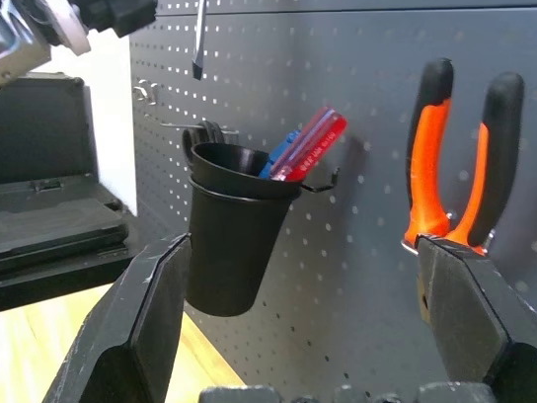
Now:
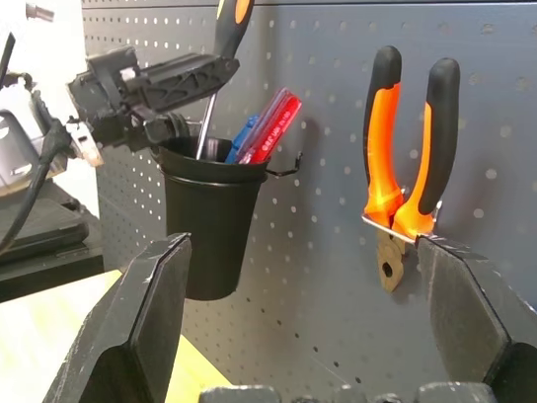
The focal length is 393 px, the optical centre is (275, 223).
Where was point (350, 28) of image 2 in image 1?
[397, 36]
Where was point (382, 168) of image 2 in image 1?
[427, 192]
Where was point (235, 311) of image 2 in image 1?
[265, 327]
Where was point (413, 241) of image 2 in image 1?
hidden
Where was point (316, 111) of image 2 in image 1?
[356, 124]
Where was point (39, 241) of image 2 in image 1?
[82, 240]
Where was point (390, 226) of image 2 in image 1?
hidden
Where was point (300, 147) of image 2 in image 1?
[340, 164]
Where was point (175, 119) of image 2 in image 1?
[210, 128]
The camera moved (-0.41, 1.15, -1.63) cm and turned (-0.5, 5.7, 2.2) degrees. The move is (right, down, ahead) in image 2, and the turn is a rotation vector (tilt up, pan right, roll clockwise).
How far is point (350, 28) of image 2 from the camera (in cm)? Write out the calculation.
Match in image 1: (397, 36)
Lens distortion: small
With the camera's turn undone = (397, 36) rotated by (0.5, -5.7, -2.2) degrees = (349, 33)
Shift in y = 33 - 28 = 5 px, too small to triangulate
Estimated depth ≈ 27.1 cm
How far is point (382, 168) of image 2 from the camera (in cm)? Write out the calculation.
Match in image 1: (427, 192)
Lens distortion: small
With the camera's turn undone = (427, 192) rotated by (0.5, -5.7, -2.2) degrees = (382, 185)
Shift in y = 185 - 168 = 17 px
Pixels from centre = 185 - 223 = -38 px
Depth = (focal length * move down - pixels from centre * move ahead) / shift = (393 * 1.15 - (-38) * (-1.63)) / 17 = (451.95 - 61.94) / 17 = 390.01 / 17 = 22.9 cm
